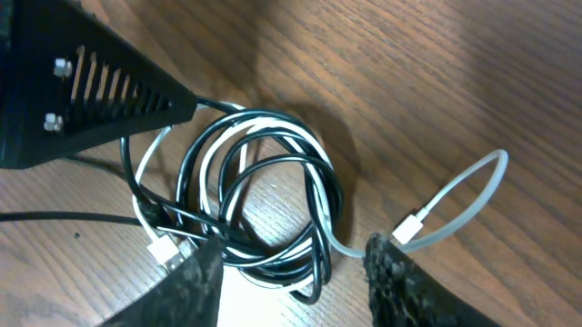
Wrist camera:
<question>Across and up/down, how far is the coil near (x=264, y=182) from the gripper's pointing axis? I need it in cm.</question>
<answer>Left 1.7 cm, down 2.2 cm.</answer>
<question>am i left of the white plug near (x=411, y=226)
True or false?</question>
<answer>True.</answer>
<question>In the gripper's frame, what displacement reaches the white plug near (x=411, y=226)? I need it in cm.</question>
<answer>Right 7.4 cm, down 3.8 cm, forward 7.4 cm.</answer>
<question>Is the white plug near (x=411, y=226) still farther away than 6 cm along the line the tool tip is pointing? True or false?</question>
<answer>True.</answer>
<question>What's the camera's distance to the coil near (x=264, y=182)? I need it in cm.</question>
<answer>~19.6 cm.</answer>
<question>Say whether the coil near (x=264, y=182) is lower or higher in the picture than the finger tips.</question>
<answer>Higher.</answer>
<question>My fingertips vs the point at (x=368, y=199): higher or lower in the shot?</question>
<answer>Lower.</answer>
